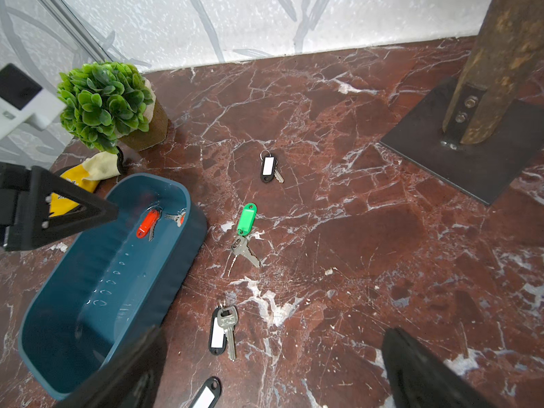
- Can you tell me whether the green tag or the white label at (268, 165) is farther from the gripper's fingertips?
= white label
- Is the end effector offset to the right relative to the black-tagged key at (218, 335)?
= yes
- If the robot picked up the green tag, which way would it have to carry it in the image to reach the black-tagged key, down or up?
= down
